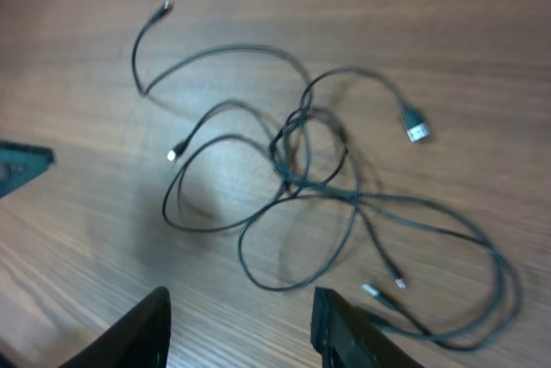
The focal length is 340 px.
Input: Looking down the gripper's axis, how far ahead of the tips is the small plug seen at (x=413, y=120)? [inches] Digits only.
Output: 9.1
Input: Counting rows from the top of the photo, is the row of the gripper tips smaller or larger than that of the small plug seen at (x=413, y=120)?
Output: larger
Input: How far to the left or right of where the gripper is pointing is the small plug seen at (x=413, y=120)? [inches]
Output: 6.0 to the right
